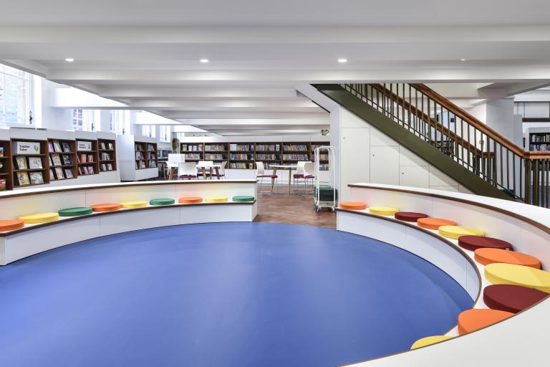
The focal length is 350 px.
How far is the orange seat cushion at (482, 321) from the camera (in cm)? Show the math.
Opposite edges: (458, 332), (513, 314)
Physical size ≈ 32.4 cm
Size in pixels = √((513 − 458)² + (332 − 314)²) = 58 px
Depth = focal length × physical size ÷ size in pixels = 350 × 32.4 ÷ 58 = 195.5 cm
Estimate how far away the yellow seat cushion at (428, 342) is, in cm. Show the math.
Opposite edges: (410, 347), (451, 336)
Physical size ≈ 22.1 cm
Size in pixels = √((451 − 410)² + (347 − 336)²) = 42 px
Depth = focal length × physical size ÷ size in pixels = 350 × 22.1 ÷ 42 = 184.2 cm
